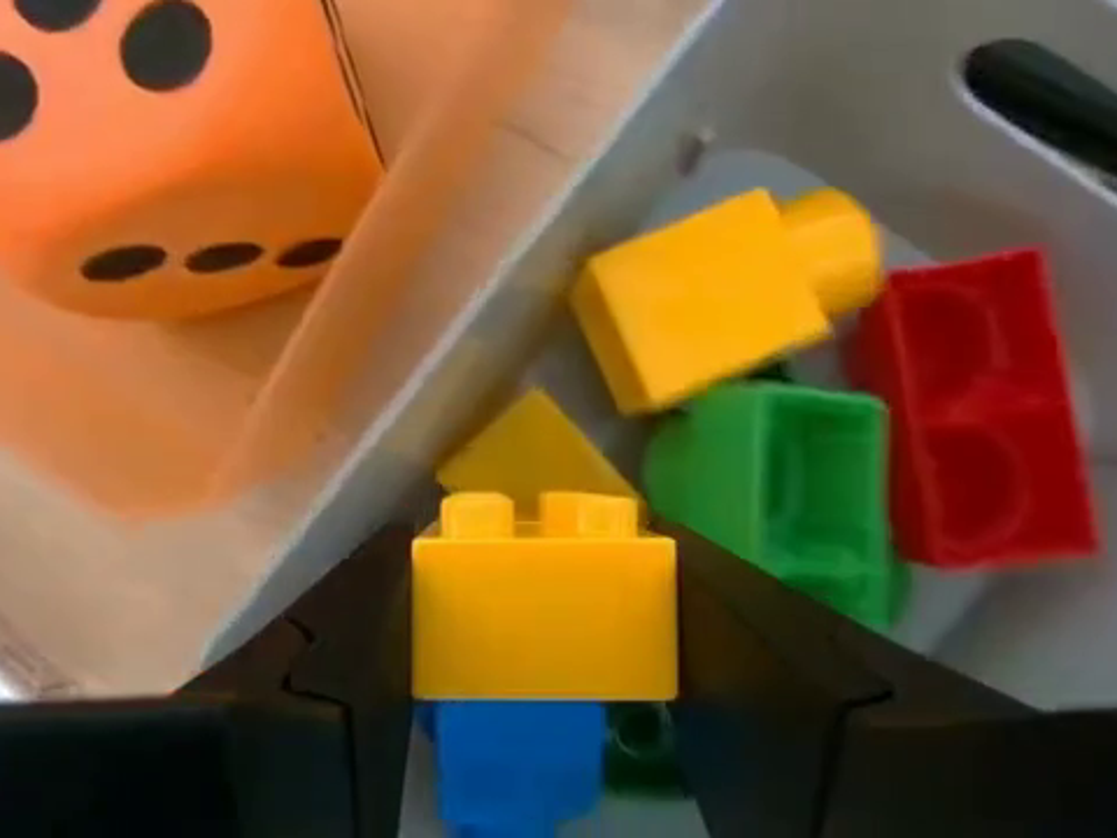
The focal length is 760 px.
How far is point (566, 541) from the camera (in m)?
0.091
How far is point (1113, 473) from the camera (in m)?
0.151
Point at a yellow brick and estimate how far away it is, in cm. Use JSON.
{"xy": [545, 604], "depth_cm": 9.0}
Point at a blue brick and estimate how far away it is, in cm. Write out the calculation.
Location: (515, 746)
Endpoints: (438, 768), (601, 768)
Span in the image = 601 - 438 = 163 px
True span: about 2.9 cm
Depth = focal length * true span / span in the image = 760 * 2.9 / 163 = 13.5 cm
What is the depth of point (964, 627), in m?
0.164
